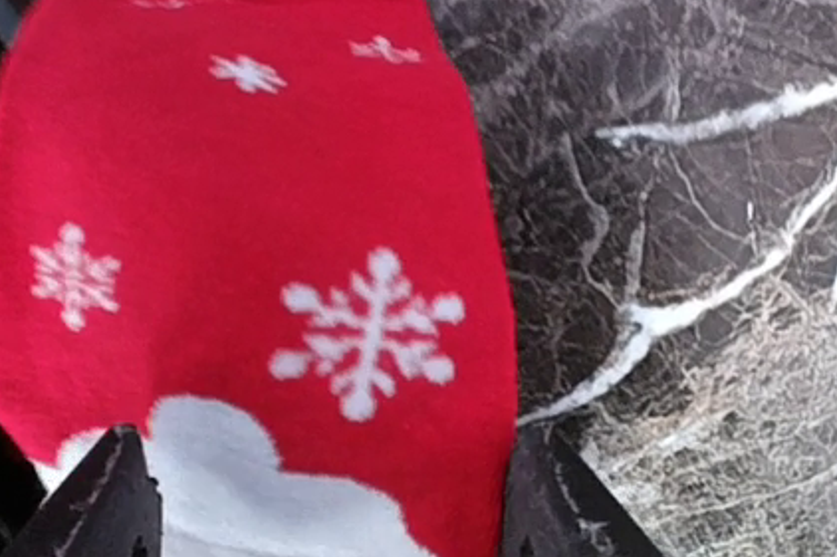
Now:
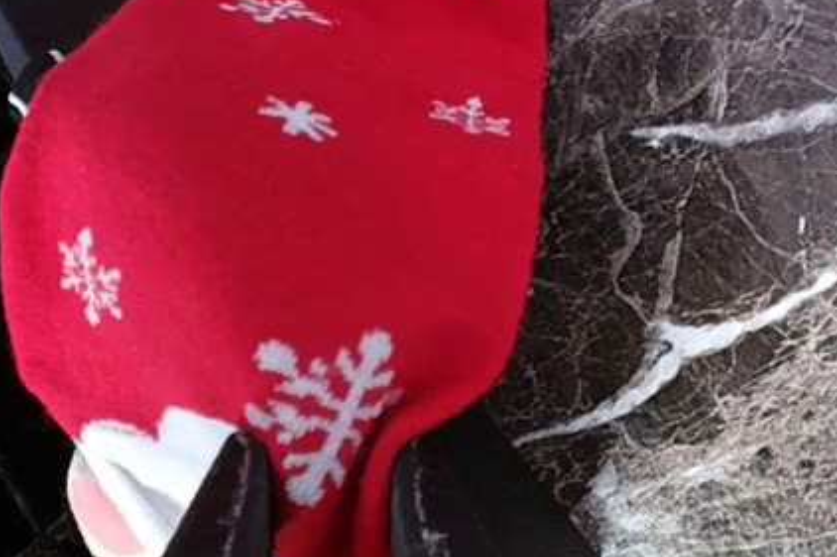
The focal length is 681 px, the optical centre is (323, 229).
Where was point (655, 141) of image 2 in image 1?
[617, 141]
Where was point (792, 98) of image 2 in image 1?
[736, 99]
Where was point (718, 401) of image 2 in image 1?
[686, 374]
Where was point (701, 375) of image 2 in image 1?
[669, 352]
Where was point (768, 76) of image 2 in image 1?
[715, 80]
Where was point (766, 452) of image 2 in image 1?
[732, 417]
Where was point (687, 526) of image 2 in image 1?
[666, 493]
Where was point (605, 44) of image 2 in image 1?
[569, 53]
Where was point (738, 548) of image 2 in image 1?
[714, 508]
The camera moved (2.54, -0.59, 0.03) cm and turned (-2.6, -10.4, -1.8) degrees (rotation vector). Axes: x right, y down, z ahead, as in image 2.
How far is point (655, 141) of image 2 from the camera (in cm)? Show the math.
Match in image 1: (617, 141)
Lens distortion: too large to triangulate
Estimated depth ~ 13.6 cm
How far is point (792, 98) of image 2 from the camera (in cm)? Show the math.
Match in image 1: (736, 99)
Lens distortion: too large to triangulate
Estimated depth ~ 12.2 cm
